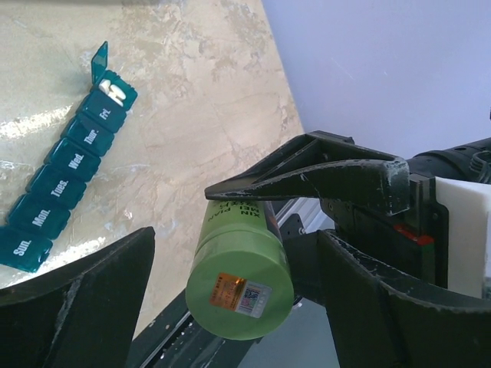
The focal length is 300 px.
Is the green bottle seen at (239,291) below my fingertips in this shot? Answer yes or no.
Yes.
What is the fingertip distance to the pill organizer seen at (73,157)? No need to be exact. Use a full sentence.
The gap from the gripper tips to the pill organizer seen at (73,157) is around 20 cm.
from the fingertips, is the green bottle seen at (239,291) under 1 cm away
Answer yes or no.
no
